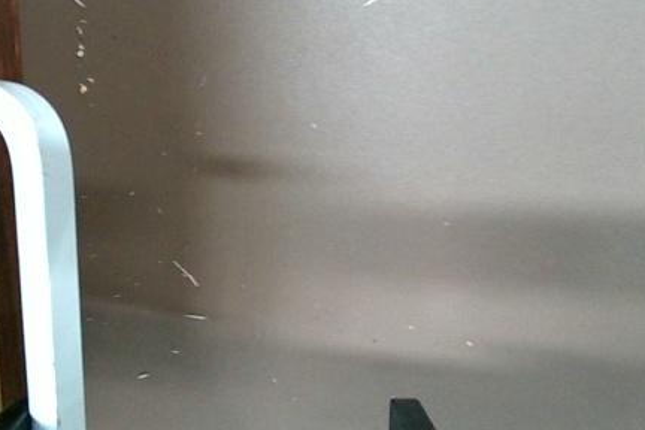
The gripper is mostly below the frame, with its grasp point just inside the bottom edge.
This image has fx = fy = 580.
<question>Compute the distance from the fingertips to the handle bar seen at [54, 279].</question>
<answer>6.8 cm</answer>
